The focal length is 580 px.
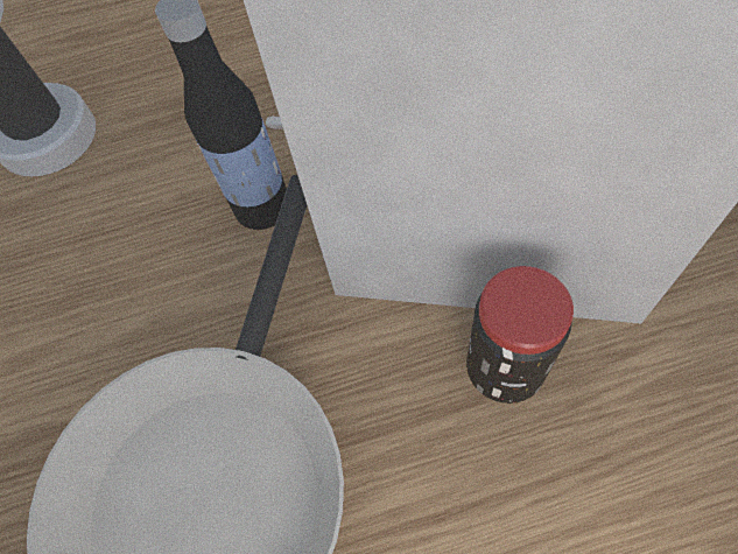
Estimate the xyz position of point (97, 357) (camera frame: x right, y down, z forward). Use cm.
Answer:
(-25.4, 7.6, 54.1)

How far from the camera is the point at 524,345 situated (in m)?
0.38

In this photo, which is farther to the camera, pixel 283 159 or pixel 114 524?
pixel 283 159

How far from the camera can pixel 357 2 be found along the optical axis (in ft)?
0.90

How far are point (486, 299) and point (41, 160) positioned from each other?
0.52 metres

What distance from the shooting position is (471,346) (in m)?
0.45

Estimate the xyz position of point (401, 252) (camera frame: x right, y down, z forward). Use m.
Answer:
(0.026, -0.019, 0.464)

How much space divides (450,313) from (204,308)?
0.769ft

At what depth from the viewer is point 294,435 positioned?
484 mm

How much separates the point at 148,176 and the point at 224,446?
322 mm

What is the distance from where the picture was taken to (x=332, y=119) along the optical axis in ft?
1.13

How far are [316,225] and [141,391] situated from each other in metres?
0.21

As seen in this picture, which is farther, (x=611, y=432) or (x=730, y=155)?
(x=611, y=432)

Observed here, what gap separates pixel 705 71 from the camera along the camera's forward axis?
0.28 m

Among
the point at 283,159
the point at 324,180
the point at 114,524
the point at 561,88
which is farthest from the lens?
the point at 283,159

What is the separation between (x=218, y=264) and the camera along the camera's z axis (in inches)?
22.82

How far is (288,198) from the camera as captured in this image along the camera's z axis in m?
0.52

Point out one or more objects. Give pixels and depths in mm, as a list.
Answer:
- jar (518, 332): 383 mm
- bottle (223, 117): 467 mm
- pan (190, 496): 467 mm
